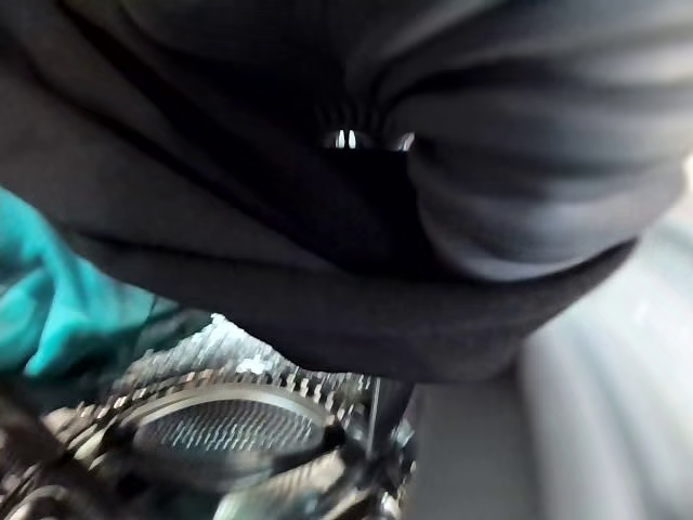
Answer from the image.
<question>the camera and the spot at pixel (80, 64) less than 100 mm apart? Yes or no?</question>
<answer>yes</answer>
<question>Looking at this photo, what's the depth of the spot at pixel (444, 96)?</question>
<answer>approx. 57 mm</answer>
<question>Camera distance of the spot at pixel (367, 105)?</question>
<answer>approx. 71 mm</answer>
<question>What's the depth to the spot at pixel (485, 262)?</question>
<answer>approx. 65 mm</answer>
